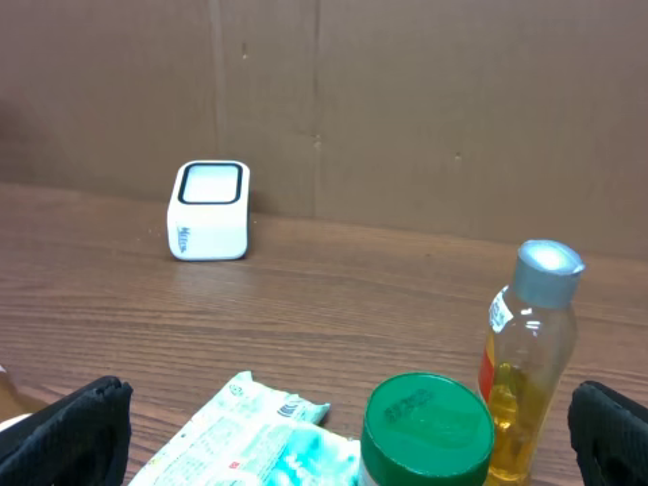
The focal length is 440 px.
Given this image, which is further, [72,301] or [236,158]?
[236,158]

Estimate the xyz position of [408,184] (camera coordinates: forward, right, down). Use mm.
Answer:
(596, 117, -81)

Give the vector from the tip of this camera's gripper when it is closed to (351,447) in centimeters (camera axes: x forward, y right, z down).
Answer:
(17.2, 1.0, 9.1)

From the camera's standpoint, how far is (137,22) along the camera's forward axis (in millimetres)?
608

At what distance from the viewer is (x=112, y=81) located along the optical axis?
65.5cm

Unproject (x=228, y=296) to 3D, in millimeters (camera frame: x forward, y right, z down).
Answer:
(463, -97, 55)

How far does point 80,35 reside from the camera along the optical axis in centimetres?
63.9

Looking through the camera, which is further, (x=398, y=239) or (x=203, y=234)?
(x=398, y=239)

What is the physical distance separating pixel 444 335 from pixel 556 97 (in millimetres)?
326

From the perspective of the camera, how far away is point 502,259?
549 millimetres

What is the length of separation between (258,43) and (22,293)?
394 millimetres

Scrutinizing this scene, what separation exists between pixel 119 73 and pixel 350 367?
54.5 centimetres

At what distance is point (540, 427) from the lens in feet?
0.741

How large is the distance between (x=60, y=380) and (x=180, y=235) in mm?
202

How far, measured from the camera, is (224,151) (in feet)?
2.134

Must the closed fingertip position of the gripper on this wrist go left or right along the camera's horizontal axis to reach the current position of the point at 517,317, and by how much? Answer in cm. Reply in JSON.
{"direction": "right", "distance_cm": 9.0}

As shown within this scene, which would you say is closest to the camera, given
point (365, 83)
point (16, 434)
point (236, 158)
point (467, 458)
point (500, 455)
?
point (16, 434)

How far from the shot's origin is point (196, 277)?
49.7cm

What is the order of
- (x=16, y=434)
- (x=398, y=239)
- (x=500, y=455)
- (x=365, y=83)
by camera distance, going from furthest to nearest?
(x=398, y=239), (x=365, y=83), (x=500, y=455), (x=16, y=434)

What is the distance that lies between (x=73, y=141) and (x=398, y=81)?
1.692ft

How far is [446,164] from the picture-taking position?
1.873 ft

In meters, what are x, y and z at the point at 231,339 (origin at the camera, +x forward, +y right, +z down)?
(0.401, -0.081, 0.086)

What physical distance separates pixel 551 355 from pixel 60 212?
0.673m

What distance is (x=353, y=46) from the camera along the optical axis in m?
0.543

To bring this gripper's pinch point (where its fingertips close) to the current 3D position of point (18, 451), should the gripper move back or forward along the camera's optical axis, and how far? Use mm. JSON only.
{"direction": "back", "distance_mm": 26}

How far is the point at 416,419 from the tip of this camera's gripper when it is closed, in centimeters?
13.2

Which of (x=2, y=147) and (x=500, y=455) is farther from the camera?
(x=2, y=147)
